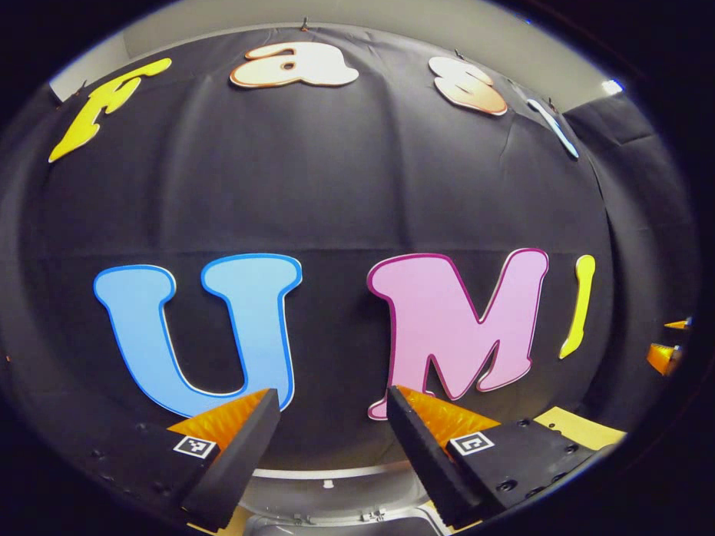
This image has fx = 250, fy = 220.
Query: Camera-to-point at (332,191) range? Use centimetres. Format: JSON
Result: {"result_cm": 30.7}
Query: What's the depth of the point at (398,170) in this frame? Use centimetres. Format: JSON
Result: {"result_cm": 32.4}
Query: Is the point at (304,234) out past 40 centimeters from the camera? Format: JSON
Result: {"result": false}
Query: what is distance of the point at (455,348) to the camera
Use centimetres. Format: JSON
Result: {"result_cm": 34.5}
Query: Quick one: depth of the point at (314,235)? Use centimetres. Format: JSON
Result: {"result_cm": 30.2}
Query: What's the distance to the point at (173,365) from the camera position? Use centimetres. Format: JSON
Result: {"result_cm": 25.4}
